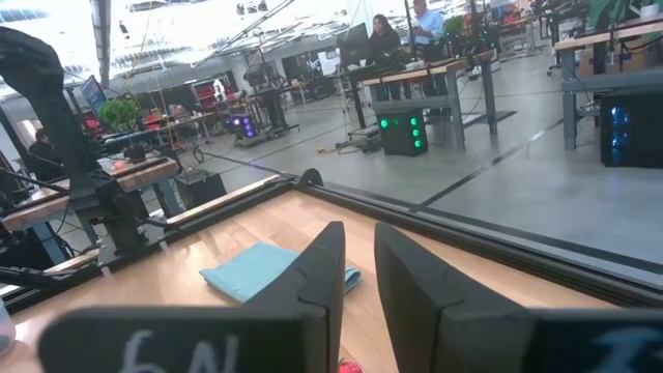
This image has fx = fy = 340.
Could you tell me how far to the left or right the teal cloth at 240,278 is from the fingers?
Answer: left: 13.6 centimeters
Which vertical way does the arm shift, in its camera's picture, to aim straight at the teal cloth at 240,278?
Answer: down
Moving forward 10 centimeters along where it's aimed, does the hand stay short of the teal cloth at 240,278? Reply YES or NO.
Answer: YES
